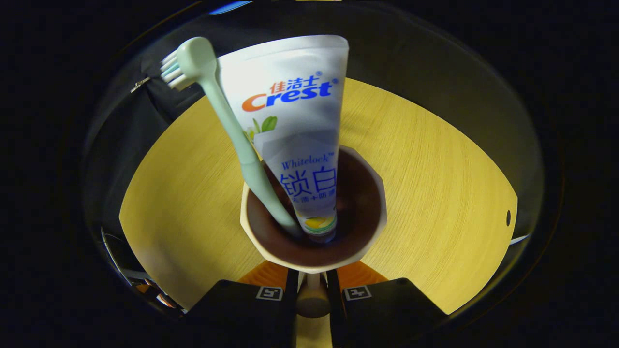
If I'm looking through this camera, how far away is the spot at pixel 189,170, in cm? Roughly is fine. Digits only. 23
If I'm looking through this camera, how far away is the spot at pixel 244,233, in cm? Roughly is fine. Digits only. 18
If I'm looking through this camera, how far away is the spot at pixel 209,265, in cm? Roughly is fine. Digits only. 16
If I'm looking through this camera, how far away is the spot at pixel 386,137, in cm? Roughly is fine. Digits only. 24
